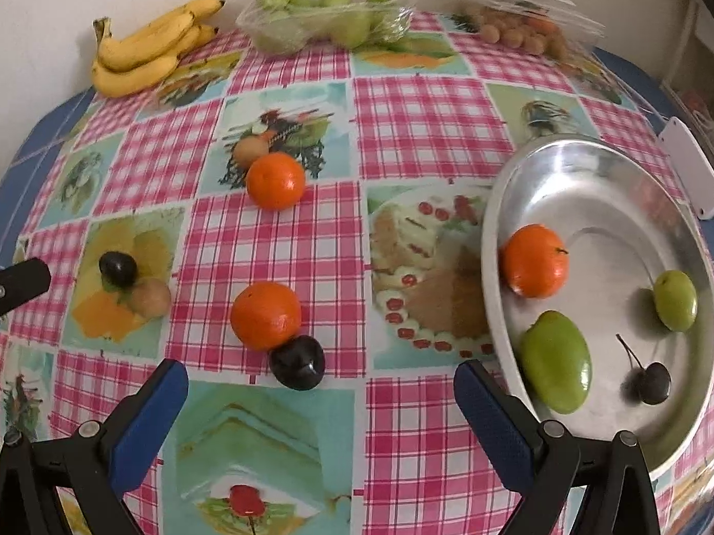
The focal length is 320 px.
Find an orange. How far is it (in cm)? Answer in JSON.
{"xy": [264, 318], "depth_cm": 14.6}
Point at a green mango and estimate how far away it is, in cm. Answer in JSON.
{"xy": [555, 357], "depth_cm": 11.2}
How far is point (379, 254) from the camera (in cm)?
18.0
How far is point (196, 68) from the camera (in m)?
0.32
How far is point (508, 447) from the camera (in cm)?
6.3
